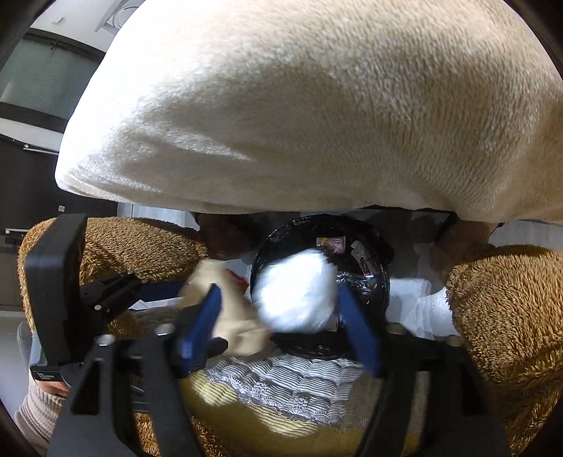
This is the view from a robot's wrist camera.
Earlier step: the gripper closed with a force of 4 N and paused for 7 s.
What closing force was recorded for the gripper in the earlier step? The gripper closed with a force of 4 N.
In this picture, how far from the camera is the point at (415, 331) in centimetres? Leave out the unit. 37.0
How far into the scene is the point at (248, 142), counting from the camera in centimetres? Leave out the unit. 8.0
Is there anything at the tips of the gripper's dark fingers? Apparently a blurry white object between them.
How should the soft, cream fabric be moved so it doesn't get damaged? Grip a fold gently, without yanking.
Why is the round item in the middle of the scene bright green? It isn't green; it's black.
